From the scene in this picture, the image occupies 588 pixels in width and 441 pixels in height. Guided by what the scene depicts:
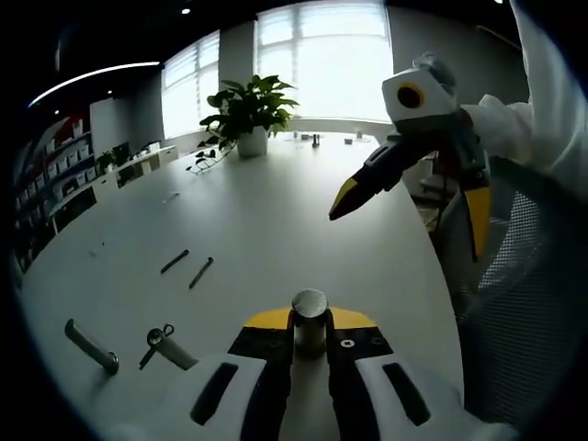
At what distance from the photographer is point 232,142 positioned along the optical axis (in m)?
0.645

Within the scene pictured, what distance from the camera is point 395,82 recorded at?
5.18 inches

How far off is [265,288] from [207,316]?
6.8 cm

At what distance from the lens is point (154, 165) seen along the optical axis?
7.561 ft

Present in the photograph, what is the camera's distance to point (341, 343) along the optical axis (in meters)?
0.070

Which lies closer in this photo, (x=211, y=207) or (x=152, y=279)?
(x=152, y=279)

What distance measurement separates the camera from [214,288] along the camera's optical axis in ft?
0.610

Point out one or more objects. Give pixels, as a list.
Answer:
- thin looped cotter pin [149, 353]

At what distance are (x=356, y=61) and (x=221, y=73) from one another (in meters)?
1.891

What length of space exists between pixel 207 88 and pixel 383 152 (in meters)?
3.416

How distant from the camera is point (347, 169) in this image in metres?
0.560

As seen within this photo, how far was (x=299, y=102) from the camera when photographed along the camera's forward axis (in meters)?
2.111

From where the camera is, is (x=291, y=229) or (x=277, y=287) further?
(x=291, y=229)

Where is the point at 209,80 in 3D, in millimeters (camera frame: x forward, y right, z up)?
(2186, -1542, 2302)

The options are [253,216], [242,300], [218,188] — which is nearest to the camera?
[242,300]

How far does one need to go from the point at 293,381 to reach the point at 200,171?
2.313 ft

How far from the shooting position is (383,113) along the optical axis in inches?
75.14

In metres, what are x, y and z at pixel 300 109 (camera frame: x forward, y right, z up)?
(2.162, -0.073, 1.453)
